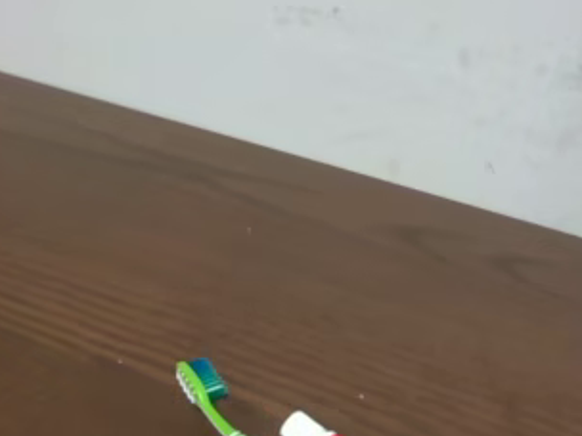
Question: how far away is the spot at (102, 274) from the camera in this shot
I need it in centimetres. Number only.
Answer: 41.4

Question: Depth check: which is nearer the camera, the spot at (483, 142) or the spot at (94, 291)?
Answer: spot at (94, 291)

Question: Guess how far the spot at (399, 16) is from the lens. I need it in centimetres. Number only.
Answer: 55.9

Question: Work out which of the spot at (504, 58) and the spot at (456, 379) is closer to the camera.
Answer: spot at (456, 379)

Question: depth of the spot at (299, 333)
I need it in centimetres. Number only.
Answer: 39.1

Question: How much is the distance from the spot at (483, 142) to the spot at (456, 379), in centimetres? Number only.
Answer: 28.0

